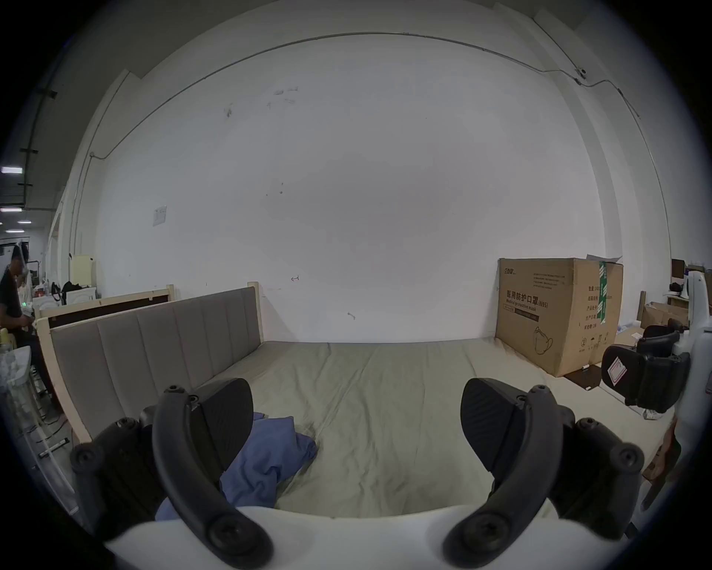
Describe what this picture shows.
A fisheye view shows two black grippers in front of a bed with a greenish-grey sheet, a grey padded headboard, a blue cloth and a large cardboard box, against a white wall.
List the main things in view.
bed, headboard, blue cloth, cardboard box, black grippers, white wall
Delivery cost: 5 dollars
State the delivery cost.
5 dollars
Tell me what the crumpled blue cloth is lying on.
The blue cloth is lying on the bed.
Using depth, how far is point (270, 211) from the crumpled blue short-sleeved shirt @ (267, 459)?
1254 millimeters.
